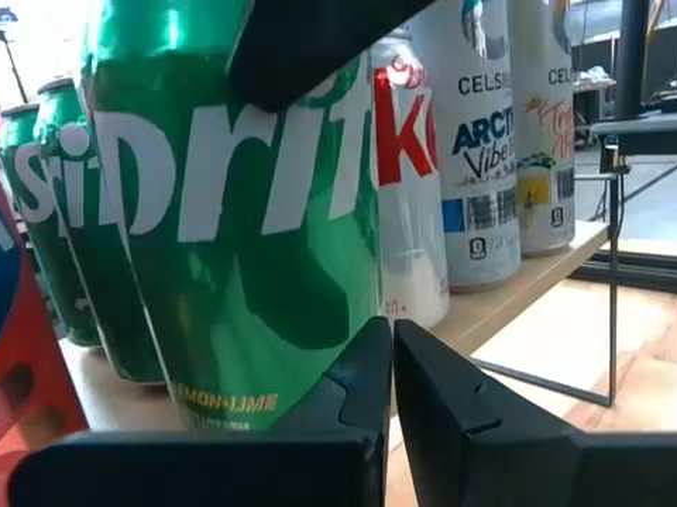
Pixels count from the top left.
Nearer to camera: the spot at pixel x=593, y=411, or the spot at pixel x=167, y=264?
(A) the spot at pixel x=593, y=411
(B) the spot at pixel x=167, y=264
B
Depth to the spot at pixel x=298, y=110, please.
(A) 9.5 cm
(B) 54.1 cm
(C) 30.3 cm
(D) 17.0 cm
A
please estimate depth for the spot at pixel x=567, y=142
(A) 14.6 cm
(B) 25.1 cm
B
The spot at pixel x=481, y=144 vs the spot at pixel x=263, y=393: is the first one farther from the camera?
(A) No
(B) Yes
B
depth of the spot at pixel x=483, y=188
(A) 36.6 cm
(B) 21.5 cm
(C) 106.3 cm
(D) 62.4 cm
B
